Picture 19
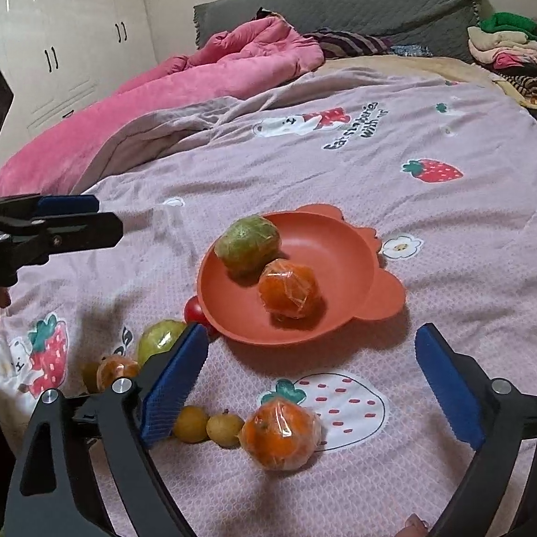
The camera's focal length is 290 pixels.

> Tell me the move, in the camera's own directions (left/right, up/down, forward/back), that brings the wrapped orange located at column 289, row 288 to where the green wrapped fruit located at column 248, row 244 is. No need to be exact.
4 cm left, 3 cm up, 5 cm forward
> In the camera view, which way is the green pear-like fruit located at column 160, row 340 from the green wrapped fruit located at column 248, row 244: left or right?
left
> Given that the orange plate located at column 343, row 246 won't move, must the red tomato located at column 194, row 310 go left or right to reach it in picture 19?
right
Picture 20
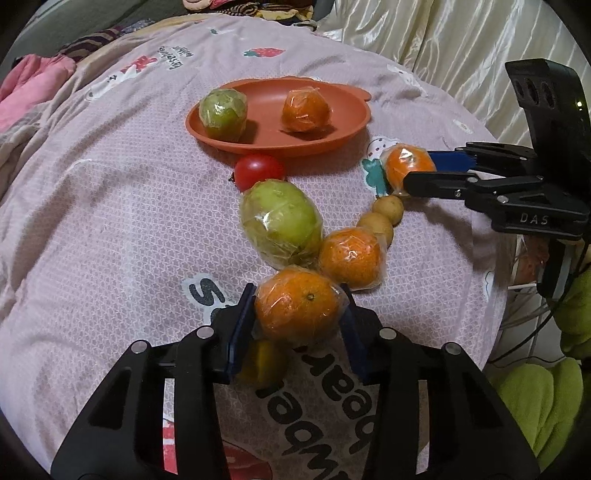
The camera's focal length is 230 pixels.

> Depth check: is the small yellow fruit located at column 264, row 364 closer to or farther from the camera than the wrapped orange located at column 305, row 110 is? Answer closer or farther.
closer
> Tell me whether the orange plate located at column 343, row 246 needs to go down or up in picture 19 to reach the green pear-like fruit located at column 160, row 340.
down
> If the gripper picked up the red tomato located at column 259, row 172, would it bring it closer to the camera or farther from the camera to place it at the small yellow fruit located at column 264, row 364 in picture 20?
closer
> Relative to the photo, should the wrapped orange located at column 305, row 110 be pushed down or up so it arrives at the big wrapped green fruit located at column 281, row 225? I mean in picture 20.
down
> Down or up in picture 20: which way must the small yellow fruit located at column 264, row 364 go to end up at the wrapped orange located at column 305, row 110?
up
